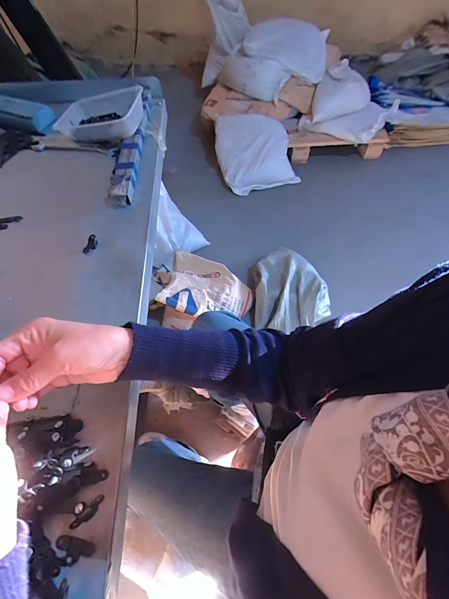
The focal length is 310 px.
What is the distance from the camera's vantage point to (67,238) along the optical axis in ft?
1.500

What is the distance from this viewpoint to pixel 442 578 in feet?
0.383

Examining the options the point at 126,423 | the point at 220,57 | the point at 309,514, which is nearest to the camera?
the point at 309,514

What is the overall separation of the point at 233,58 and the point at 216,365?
81.76 inches

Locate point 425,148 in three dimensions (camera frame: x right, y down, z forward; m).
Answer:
(1.366, -1.024, 2.122)

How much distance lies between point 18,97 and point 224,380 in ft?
2.377

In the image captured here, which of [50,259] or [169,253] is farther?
[169,253]

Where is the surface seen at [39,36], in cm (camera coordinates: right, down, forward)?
(-84.3, -119.1, 141.9)

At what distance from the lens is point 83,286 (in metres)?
0.414

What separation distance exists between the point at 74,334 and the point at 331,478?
0.226 metres

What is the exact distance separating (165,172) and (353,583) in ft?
6.543

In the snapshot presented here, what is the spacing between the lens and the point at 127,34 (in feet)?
7.026

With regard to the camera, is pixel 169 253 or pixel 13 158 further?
pixel 169 253

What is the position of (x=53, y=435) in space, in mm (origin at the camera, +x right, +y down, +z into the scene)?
(-167, 134, 294)

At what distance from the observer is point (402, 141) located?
205.0cm

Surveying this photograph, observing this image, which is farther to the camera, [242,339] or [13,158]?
[13,158]

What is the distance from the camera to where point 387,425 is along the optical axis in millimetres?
163

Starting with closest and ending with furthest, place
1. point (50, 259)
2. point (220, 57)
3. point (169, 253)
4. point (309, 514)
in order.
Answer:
1. point (309, 514)
2. point (50, 259)
3. point (169, 253)
4. point (220, 57)

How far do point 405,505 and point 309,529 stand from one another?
0.308 ft

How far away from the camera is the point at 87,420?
32.0 centimetres

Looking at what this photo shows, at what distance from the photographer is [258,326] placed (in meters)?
1.310

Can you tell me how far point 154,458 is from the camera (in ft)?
1.923

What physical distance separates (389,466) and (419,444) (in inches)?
0.74
